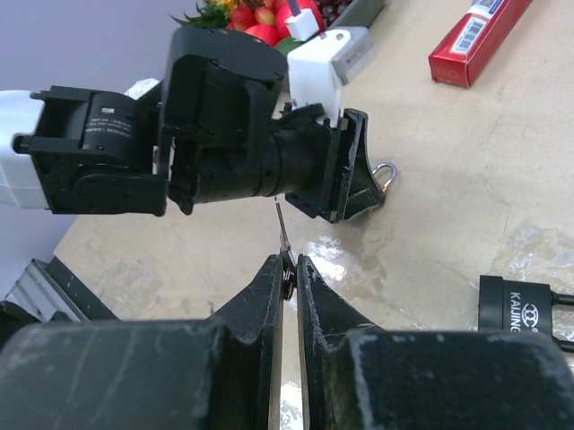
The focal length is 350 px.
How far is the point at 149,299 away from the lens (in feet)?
1.624

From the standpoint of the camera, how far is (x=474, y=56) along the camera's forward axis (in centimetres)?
37.5

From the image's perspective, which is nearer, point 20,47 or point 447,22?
point 447,22

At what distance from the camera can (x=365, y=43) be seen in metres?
0.263

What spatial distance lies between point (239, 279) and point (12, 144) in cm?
28.1

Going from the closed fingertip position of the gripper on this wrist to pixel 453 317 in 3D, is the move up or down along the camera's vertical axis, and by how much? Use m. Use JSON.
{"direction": "down", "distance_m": 0.066}

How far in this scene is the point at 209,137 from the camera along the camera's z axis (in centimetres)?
22.4

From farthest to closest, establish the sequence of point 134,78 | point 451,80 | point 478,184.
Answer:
point 134,78
point 451,80
point 478,184

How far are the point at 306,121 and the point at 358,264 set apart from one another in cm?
15.9

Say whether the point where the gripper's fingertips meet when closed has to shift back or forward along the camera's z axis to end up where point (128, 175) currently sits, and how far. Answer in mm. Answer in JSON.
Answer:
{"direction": "forward", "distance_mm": 70}

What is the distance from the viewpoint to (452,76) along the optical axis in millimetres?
397

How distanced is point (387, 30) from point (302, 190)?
1.126ft

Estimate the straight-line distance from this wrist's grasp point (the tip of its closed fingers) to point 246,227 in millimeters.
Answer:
323

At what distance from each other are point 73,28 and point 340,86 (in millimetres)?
626

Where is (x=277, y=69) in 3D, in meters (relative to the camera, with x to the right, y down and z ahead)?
(-0.010, -0.090, 0.208)

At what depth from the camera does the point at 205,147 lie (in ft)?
0.765

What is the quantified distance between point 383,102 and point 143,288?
422mm

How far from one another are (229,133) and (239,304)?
153 millimetres

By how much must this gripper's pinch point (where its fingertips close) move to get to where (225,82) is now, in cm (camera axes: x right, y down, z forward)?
(-3.7, -9.5, 4.8)

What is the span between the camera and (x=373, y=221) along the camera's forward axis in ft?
1.250

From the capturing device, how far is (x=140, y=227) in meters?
0.583

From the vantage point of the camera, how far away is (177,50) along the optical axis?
0.192 m

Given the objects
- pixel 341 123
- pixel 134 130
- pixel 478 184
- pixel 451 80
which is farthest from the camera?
pixel 451 80

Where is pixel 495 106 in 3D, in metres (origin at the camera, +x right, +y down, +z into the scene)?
(0.215, -0.122, 0.373)

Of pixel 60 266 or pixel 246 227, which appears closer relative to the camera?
pixel 246 227

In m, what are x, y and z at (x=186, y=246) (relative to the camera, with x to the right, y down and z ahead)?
(-0.154, 0.038, 0.506)

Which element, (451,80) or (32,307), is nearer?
(451,80)
